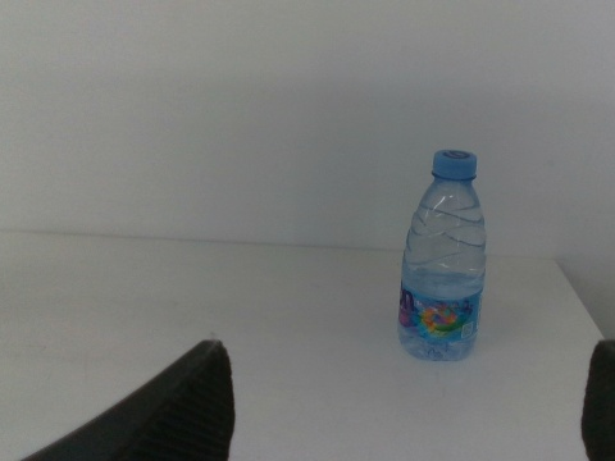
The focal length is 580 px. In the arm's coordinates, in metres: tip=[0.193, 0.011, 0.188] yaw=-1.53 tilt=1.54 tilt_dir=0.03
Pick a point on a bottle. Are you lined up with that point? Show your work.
Bottle: at (443, 261)
Spot straight below the gripper: below the image
Error right in the image ≈ 0.052 m
Error up in the image ≈ 0.297 m
Image right, in the arm's axes = (cos(yaw), sin(yaw)) = (cos(-1.53), sin(-1.53)) = (0.041, -0.999)
Image up, in the arm's axes = (-sin(yaw), cos(yaw)) = (0.999, 0.041)
Move = error right × image right + error up × image up = 0.052 × (0.041, -0.999) + 0.297 × (0.999, 0.041) = (0.299, -0.040) m
Target = tip + move = (0.193, 0.011) + (0.299, -0.040) = (0.492, -0.029) m
Length of the move = √(0.299² + (-0.040)²) = 0.302 m
Lined up (within 0.02 m)? 0.302 ≥ 0.02, so no
